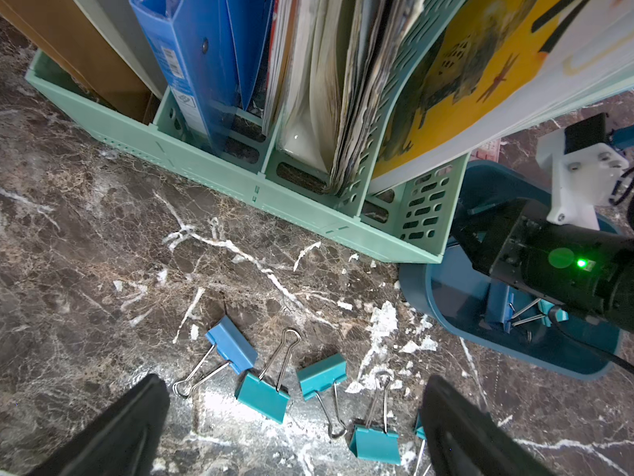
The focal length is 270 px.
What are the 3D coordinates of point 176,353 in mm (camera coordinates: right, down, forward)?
(-138, 106, 248)

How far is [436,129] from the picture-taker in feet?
0.666

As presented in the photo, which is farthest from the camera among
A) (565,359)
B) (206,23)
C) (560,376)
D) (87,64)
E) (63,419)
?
(560,376)

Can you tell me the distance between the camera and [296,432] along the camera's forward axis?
0.907 feet

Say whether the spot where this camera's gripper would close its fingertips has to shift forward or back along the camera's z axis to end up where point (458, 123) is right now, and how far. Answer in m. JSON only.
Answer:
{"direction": "forward", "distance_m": 0.084}

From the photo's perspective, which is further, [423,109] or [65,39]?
[423,109]

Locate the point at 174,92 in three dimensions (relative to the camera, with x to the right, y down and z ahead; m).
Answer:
(-0.093, -0.088, 0.164)

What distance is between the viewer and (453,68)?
0.685ft

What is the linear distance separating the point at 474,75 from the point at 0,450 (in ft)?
1.509

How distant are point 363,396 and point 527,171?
0.348 metres

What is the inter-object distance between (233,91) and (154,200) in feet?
0.409

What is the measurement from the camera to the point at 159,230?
9.84 inches

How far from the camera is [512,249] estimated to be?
234 millimetres

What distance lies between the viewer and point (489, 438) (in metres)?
0.072

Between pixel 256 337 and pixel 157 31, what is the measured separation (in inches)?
9.52

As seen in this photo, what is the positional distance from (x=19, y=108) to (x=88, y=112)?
5.03 inches

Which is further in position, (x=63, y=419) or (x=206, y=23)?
(x=63, y=419)

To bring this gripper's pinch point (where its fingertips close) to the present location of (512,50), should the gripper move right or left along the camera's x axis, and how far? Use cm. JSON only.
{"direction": "right", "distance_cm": 11.4}

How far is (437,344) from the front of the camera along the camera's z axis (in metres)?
0.329

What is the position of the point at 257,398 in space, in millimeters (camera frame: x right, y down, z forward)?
(-59, 146, 254)

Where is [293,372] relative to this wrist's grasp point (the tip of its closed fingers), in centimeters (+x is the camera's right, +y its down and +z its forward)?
(-1.7, 8.2, 18.5)

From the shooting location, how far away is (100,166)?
0.238 metres

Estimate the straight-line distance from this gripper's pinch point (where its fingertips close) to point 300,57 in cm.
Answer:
15.9

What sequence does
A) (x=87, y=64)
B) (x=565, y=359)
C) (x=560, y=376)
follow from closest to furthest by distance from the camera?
(x=87, y=64) < (x=565, y=359) < (x=560, y=376)

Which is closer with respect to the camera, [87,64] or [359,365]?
[87,64]

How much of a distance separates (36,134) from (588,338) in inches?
23.99

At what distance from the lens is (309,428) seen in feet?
0.920
